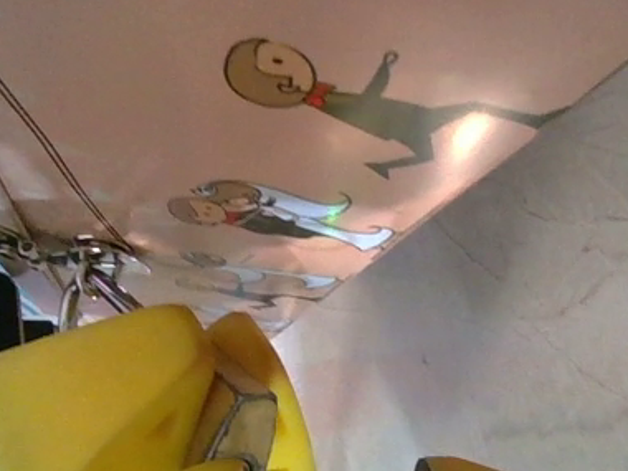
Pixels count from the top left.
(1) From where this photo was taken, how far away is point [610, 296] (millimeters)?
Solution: Roughly 139 mm.
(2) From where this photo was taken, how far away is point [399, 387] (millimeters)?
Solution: Roughly 258 mm.
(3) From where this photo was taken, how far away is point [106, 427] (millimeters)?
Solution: Roughly 90 mm.
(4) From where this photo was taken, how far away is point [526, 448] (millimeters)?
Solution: Roughly 175 mm.
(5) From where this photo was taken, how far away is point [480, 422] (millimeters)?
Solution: Roughly 198 mm.
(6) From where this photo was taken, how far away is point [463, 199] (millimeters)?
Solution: Roughly 198 mm.
